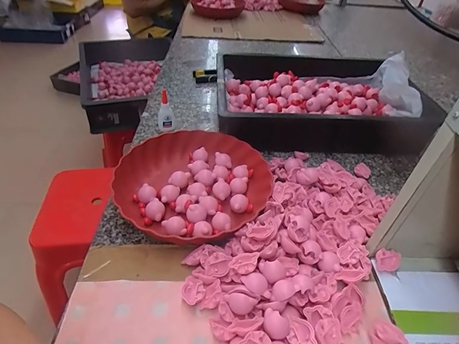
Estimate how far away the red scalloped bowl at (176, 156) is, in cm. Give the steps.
Edges: (111, 187), (273, 187)
Real size ~ 26.5 cm
Apparent size = 273 - 111 = 162 px
Focal length ~ 300 px
Depth = focal length * real size / apparent size = 300 * 26.5 / 162 = 49.1 cm
